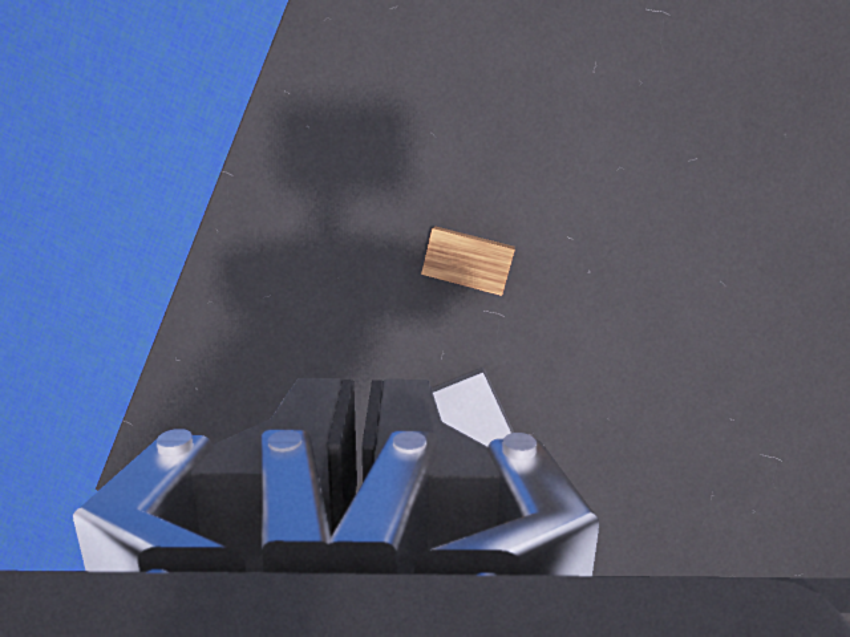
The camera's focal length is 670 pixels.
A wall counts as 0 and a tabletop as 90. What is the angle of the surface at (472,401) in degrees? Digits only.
90

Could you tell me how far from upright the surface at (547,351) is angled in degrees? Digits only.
90

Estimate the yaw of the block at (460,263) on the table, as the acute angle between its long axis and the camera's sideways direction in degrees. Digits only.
14

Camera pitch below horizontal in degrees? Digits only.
75

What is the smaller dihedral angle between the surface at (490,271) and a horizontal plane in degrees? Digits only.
0

